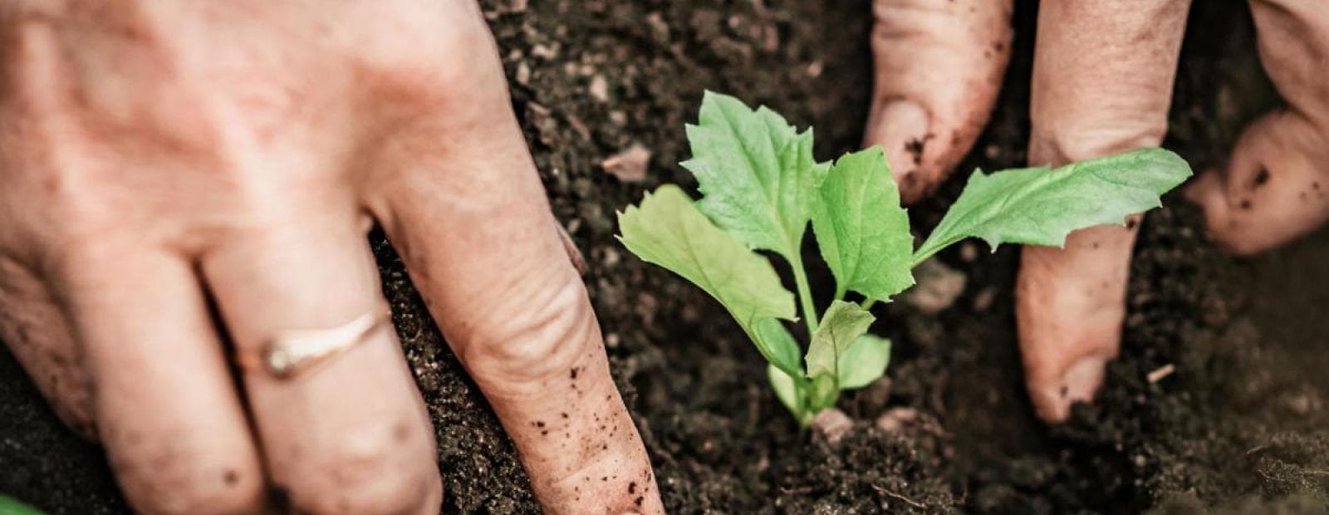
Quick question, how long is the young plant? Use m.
About 0.084 m
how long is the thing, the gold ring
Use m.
About 0.020 m
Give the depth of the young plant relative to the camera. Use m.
About 0.224 m
